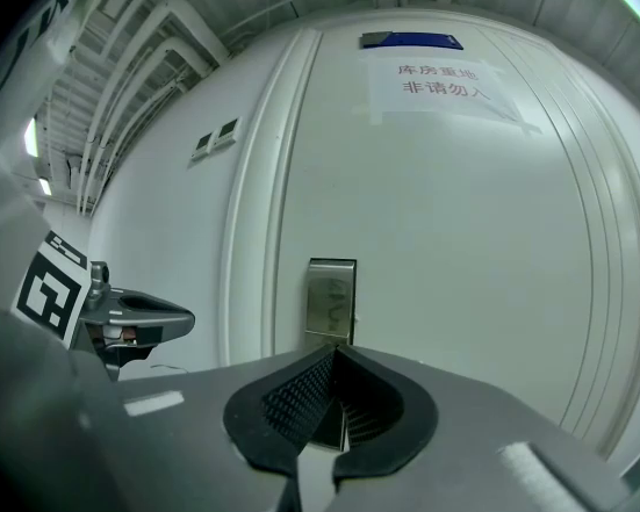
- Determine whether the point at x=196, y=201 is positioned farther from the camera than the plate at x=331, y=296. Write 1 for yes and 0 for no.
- 1
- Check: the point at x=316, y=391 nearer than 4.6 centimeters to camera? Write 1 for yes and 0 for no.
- 0
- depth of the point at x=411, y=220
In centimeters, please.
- It's roughly 21.4 centimeters from the lens.
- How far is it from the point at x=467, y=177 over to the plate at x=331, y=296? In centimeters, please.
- roughly 26.2 centimeters
